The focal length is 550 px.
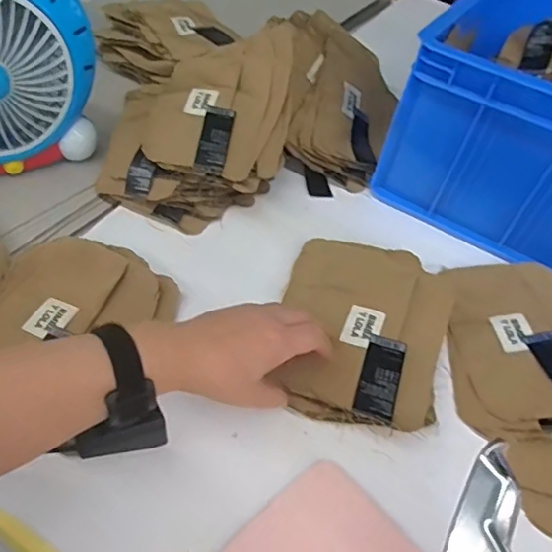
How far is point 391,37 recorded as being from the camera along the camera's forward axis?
1.151 metres

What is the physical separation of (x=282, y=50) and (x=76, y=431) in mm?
571

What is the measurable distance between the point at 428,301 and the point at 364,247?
0.096 metres

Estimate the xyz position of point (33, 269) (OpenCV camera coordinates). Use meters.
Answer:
(-0.250, -0.007, 0.539)

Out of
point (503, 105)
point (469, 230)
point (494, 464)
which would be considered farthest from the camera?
point (469, 230)

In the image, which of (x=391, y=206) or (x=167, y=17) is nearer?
(x=391, y=206)

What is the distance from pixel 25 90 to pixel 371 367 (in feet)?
1.651

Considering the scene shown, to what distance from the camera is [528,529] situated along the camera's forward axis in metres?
0.481

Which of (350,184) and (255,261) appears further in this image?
(350,184)

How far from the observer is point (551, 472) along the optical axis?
0.498 meters

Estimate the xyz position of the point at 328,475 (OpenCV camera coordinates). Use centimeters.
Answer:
(4.4, 17.2, 47.4)

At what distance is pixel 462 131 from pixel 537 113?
74 mm

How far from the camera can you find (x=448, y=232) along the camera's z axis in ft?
2.351

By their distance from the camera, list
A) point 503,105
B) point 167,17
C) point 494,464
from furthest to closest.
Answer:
point 167,17, point 503,105, point 494,464

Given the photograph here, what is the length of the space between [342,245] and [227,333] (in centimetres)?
24.9

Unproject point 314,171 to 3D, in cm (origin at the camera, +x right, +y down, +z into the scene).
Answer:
(4.7, -13.5, 73.8)

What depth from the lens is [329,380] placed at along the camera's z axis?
506mm

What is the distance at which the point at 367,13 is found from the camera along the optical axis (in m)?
1.164

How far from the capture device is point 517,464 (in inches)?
19.59

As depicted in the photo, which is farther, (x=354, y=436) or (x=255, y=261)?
(x=255, y=261)

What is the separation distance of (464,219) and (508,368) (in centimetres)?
20.8

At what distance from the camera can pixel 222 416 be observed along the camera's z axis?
1.597 ft

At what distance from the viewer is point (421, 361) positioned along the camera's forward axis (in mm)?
545
